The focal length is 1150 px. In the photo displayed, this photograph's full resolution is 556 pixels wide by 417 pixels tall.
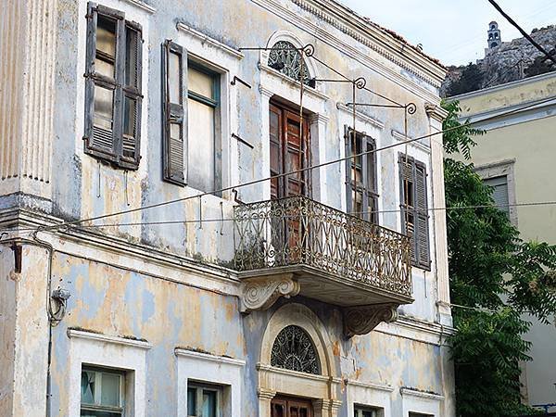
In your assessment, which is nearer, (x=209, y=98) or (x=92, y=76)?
(x=92, y=76)

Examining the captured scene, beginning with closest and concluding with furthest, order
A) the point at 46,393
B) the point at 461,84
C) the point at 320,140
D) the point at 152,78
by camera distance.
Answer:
the point at 46,393
the point at 152,78
the point at 320,140
the point at 461,84

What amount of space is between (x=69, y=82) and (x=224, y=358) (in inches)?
152

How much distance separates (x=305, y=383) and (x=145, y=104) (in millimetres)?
4390

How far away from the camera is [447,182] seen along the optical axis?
22.4m

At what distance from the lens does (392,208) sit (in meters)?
17.9

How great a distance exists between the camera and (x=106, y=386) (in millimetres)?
12289

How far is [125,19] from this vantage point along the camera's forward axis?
13.1 m

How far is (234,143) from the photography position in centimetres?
1472

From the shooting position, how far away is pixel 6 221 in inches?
448

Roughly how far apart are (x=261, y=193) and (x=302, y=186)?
1.04 metres

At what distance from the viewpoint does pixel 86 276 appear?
39.7 feet

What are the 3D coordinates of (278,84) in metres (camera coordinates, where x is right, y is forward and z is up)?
(0.01, 15.77, 1.69)

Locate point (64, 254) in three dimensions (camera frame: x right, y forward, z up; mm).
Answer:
(-2194, 11828, -471)

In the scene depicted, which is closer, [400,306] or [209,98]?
[209,98]

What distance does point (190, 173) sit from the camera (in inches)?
557

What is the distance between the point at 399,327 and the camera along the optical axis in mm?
17594

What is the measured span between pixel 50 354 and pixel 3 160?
79.0 inches

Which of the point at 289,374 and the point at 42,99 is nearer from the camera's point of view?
the point at 42,99

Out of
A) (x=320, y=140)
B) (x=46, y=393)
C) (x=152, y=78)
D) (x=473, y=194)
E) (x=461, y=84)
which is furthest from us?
(x=461, y=84)

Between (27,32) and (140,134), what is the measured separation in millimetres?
1944

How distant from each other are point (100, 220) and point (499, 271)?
10890 millimetres

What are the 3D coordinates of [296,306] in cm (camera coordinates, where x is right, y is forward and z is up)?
(24, 1529, -130)
